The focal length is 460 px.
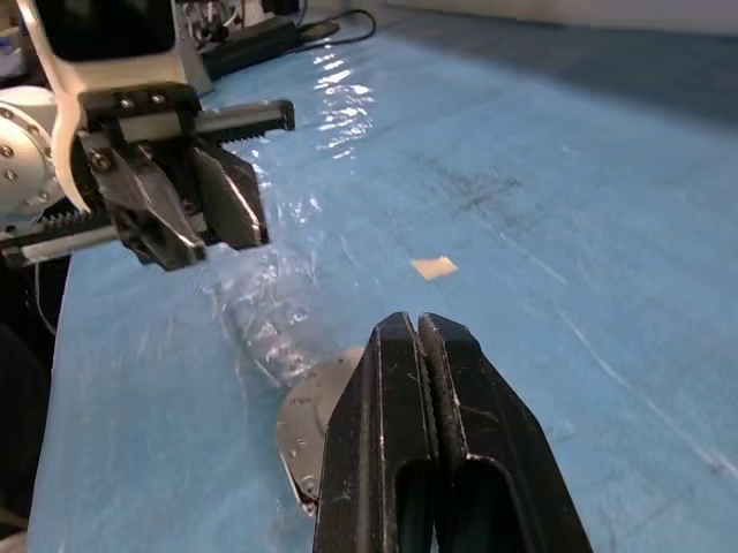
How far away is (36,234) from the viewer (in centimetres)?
18.6

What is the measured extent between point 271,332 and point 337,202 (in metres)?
0.152

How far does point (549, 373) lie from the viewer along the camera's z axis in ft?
0.749

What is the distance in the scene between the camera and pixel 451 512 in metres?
0.064

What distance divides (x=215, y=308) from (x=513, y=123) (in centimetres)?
32.5

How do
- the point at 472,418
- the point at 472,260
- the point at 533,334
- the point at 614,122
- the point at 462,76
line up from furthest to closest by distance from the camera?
1. the point at 462,76
2. the point at 614,122
3. the point at 472,260
4. the point at 533,334
5. the point at 472,418

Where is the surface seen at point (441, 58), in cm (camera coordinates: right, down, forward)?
(11.0, -31.4, 64.1)

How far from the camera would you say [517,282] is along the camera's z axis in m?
0.281

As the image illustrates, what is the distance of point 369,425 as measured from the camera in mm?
66

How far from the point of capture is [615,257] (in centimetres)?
27.8

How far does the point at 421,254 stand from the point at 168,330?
0.609ft

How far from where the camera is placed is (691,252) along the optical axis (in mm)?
267

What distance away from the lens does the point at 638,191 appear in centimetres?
32.0

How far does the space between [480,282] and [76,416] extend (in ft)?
0.859

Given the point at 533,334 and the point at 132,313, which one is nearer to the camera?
the point at 533,334

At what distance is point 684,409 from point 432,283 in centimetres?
14.7

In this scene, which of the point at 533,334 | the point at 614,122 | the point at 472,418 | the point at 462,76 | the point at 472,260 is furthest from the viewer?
the point at 462,76

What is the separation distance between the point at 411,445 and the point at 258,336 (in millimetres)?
246

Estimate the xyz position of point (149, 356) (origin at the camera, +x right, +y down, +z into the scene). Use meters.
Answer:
(-0.143, 0.051, 0.304)

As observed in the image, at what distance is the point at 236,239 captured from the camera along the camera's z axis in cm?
13.5

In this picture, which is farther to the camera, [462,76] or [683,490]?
[462,76]

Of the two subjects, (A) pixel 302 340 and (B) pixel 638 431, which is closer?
(B) pixel 638 431

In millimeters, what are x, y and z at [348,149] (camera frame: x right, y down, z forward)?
(-15, -138, 480)
